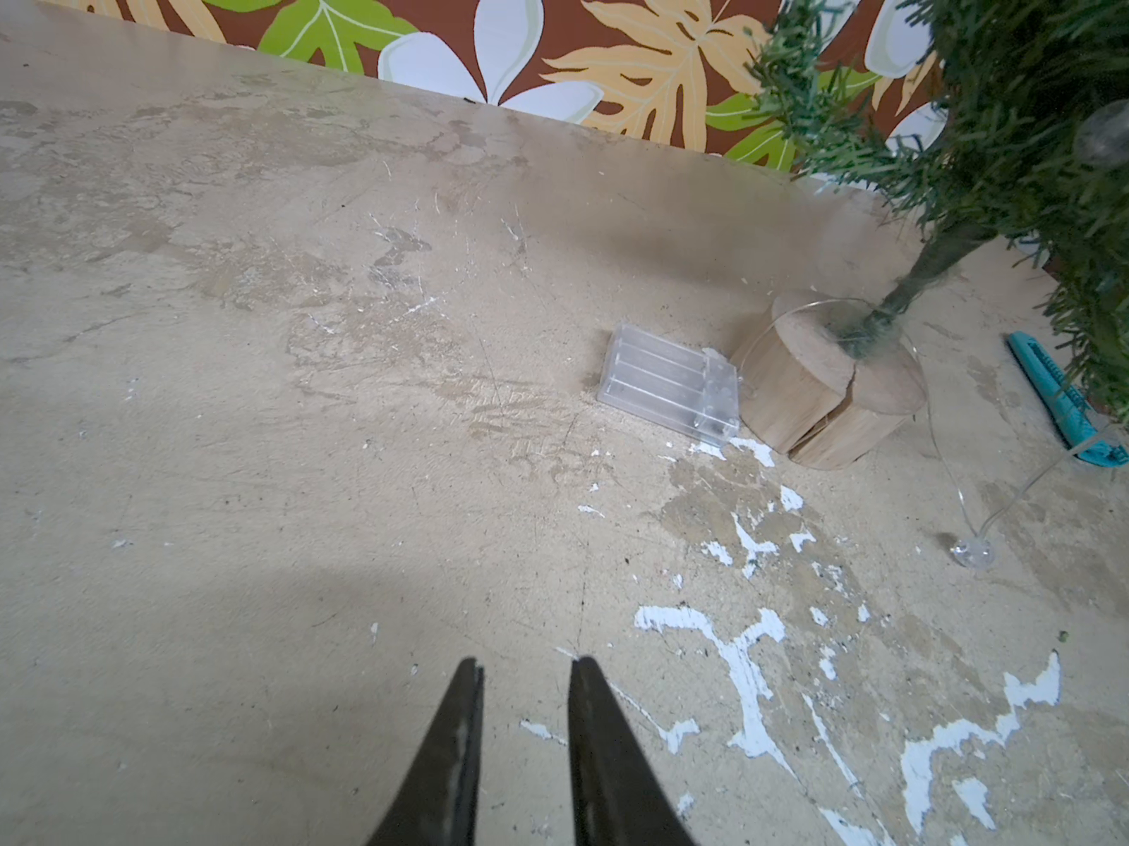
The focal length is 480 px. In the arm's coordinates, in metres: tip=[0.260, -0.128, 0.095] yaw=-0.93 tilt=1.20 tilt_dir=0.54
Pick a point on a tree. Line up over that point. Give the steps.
Tree: at (1039, 63)
Where the gripper would land: (464, 757)
Error right in the picture ~ 0.158 m
Error up in the picture ~ 0.169 m
Picture right, in the arm's axes = (cos(yaw), sin(yaw)) = (cos(-0.93), sin(-0.93)) = (0.598, -0.802)
Picture up, in the arm's axes = (-sin(yaw), cos(yaw)) = (0.802, 0.598)
Move = error right * picture right + error up * picture up = 0.158 * (0.598, -0.802) + 0.169 * (0.802, 0.598) = (0.230, -0.026) m
Goal = tip + move = (0.260, -0.128) + (0.230, -0.026) = (0.490, -0.154) m
Length of the move = sqrt(0.230**2 + (-0.026)**2) = 0.231 m
Already lined up (within 0.02 m)? 0.231 >= 0.02, so no
